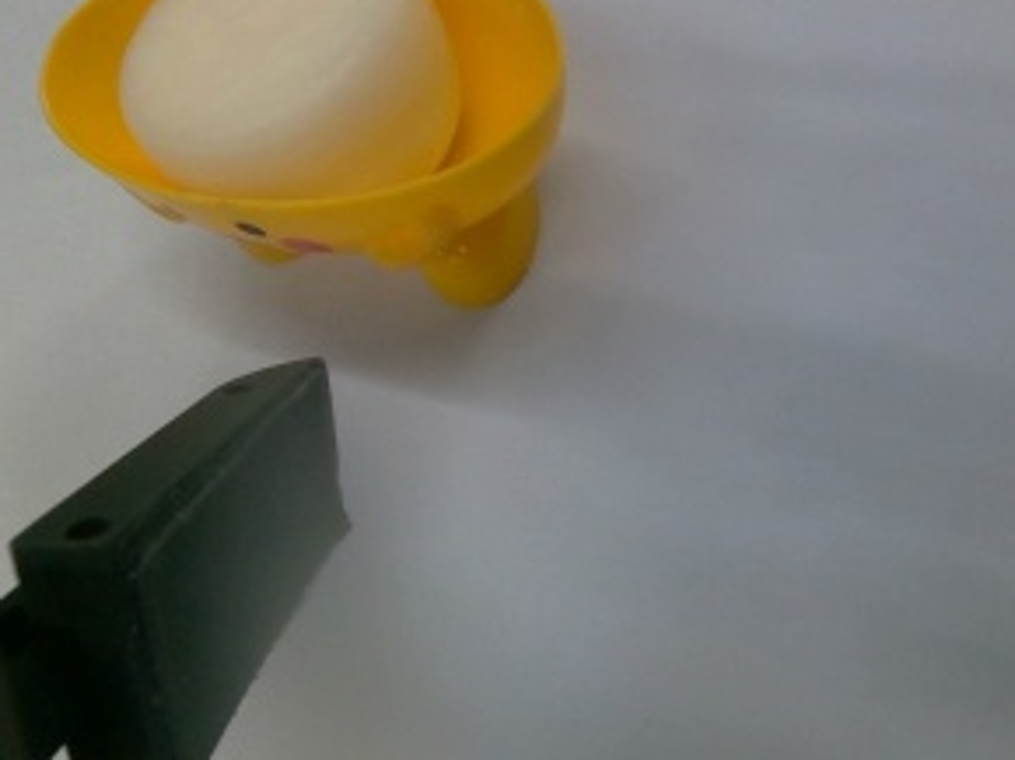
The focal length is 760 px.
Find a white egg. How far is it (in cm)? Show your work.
Location: (288, 68)
Edge pixels: (127, 57), (453, 57)
Span in the image = 453 − 127 = 326 px
Actual span ≈ 6.7 cm
Depth = focal length × actual span ÷ span in the image = 760 × 6.7 ÷ 326 = 15.6 cm
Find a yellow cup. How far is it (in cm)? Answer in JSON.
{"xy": [449, 225], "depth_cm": 15.0}
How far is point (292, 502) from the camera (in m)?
0.08
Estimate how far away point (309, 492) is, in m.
0.09
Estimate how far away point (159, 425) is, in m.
0.19
